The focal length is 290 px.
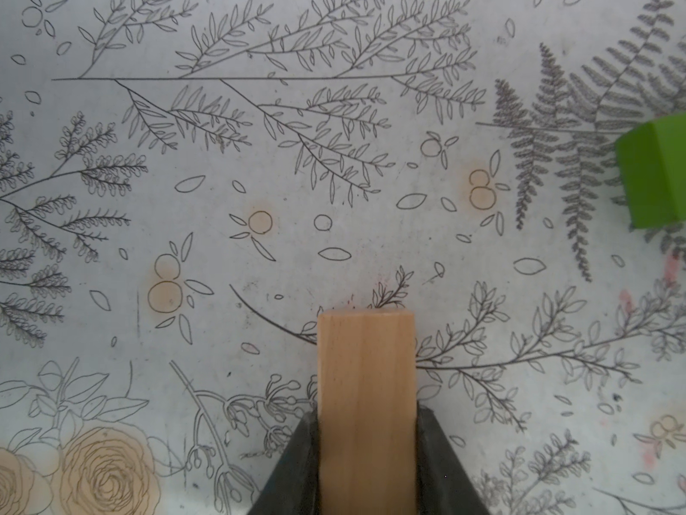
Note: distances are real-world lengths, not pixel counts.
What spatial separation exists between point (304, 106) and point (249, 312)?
0.232 ft

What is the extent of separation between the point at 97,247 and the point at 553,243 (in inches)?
6.28

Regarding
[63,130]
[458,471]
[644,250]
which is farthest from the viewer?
[63,130]

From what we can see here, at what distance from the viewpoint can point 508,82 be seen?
9.7 centimetres

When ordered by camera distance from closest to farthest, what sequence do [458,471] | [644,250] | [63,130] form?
[458,471]
[644,250]
[63,130]

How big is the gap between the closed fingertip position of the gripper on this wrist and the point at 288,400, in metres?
0.026

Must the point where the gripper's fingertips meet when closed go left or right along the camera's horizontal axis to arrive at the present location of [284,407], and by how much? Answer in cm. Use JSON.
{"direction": "left", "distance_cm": 2.7}

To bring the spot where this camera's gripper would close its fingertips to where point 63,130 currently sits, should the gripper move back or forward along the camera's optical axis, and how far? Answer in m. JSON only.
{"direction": "forward", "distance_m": 0.018}

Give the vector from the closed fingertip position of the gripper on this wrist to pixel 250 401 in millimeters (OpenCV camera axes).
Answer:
(-38, -4, 7)

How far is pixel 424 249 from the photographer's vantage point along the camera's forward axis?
0.098 meters

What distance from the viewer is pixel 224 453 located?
10.2 cm

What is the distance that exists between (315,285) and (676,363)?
0.123 metres

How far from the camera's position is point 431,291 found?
97 millimetres

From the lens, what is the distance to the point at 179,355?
105 millimetres

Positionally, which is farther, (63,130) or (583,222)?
(63,130)

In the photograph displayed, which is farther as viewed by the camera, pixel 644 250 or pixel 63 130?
pixel 63 130

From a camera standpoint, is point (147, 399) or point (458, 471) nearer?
point (458, 471)

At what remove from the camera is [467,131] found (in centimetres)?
9.7

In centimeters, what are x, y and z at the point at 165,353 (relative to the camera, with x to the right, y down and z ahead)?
(-6.2, 3.2, 10.6)

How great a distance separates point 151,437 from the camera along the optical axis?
10.5 centimetres

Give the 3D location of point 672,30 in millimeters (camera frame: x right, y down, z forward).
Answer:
(113, -73, 91)

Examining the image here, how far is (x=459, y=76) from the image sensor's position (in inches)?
3.87

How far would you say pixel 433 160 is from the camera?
0.098 metres

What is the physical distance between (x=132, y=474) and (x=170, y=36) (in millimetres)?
146

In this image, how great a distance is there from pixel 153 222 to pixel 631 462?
0.180 meters

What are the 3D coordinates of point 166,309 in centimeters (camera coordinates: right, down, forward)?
(-6.2, 1.7, 10.6)

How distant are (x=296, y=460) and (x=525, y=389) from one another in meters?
0.075
